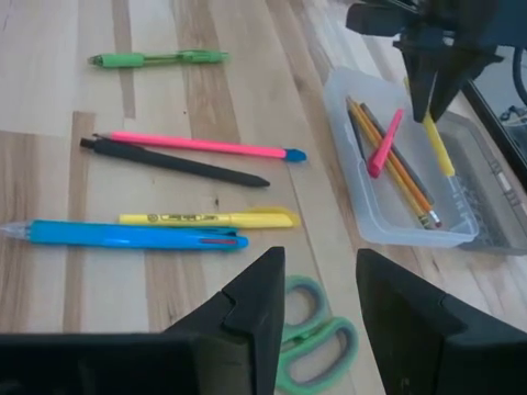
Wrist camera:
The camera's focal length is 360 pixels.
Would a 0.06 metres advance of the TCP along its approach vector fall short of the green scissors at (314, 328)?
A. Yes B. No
A
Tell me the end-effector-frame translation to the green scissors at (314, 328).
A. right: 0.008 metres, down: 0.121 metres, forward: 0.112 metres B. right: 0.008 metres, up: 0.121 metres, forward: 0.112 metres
A
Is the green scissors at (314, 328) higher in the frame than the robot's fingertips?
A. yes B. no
B
